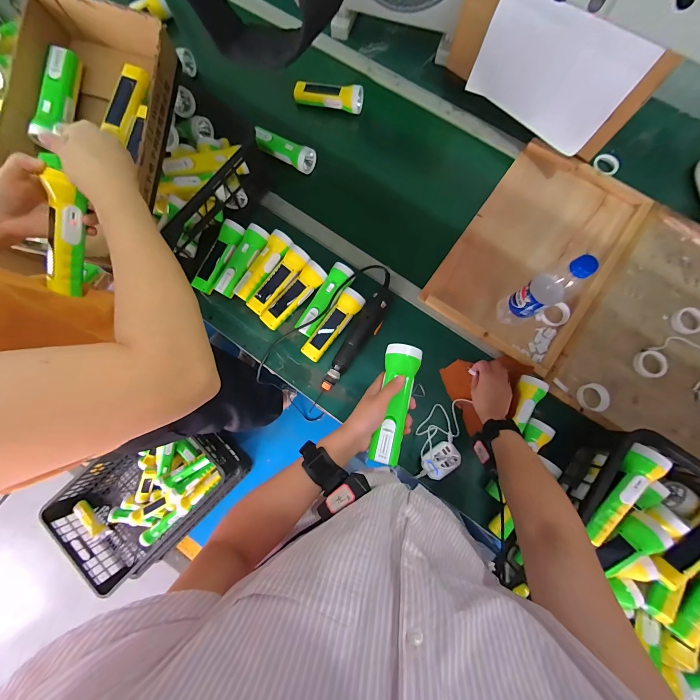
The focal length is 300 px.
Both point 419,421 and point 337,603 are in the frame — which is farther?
point 419,421

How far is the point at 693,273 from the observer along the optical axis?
659 mm

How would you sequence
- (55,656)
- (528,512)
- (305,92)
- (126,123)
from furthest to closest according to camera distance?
(305,92) → (126,123) → (528,512) → (55,656)

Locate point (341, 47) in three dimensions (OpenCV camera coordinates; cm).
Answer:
(-2.1, -78.8, 78.5)

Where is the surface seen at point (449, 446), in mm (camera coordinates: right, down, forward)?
(196, 192, 595)

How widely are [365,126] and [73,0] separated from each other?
57.4cm

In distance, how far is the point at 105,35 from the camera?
1.680 feet

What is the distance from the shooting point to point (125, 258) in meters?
0.276

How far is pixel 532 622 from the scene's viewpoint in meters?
0.217

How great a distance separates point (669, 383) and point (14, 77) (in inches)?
52.29

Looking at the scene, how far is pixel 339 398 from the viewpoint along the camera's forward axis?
645 mm

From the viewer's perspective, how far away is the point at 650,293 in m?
0.645

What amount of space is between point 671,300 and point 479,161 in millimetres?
524

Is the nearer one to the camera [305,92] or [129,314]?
[129,314]

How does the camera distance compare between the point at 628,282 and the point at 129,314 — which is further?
the point at 628,282

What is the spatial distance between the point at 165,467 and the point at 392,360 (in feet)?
3.643

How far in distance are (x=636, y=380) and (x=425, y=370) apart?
1.469 feet

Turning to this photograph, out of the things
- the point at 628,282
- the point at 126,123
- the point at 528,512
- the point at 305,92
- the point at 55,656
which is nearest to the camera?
the point at 55,656

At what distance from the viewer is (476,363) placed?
612 millimetres

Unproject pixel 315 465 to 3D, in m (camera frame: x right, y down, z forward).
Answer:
(-0.044, 0.149, 0.389)

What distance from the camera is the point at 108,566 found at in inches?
45.80

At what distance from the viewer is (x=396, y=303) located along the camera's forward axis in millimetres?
635

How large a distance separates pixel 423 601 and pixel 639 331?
2.351 feet
